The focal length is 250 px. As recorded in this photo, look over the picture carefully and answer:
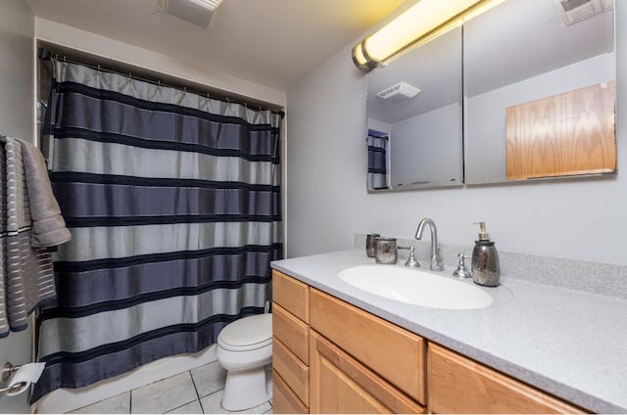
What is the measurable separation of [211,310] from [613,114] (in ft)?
7.13

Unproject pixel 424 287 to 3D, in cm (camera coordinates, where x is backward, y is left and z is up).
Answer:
(-99, -44, -32)

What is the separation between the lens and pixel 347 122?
1.56 m

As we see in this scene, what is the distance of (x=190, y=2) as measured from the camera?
1.14 metres

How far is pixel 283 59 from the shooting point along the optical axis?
5.57 feet

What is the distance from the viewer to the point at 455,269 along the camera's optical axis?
101 centimetres

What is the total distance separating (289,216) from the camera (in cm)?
217

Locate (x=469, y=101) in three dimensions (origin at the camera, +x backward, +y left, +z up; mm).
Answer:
(-1012, -631, 430)

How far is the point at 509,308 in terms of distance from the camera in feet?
2.12

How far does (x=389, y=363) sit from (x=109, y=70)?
208 centimetres

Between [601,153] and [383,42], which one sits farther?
[383,42]

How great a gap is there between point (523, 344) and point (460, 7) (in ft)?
3.80

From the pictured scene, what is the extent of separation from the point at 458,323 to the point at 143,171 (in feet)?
5.94

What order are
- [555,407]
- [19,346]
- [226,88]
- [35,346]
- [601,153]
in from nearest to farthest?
[555,407], [601,153], [19,346], [35,346], [226,88]

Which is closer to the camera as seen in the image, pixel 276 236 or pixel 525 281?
pixel 525 281

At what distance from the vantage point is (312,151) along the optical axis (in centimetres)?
188

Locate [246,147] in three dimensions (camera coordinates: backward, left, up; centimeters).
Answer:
(-200, 54, 48)

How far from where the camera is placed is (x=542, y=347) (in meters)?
0.47

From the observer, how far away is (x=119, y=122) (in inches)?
59.6

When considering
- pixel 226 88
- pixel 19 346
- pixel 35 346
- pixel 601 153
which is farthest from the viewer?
pixel 226 88

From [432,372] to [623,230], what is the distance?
692 millimetres

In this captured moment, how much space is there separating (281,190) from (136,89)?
3.95ft
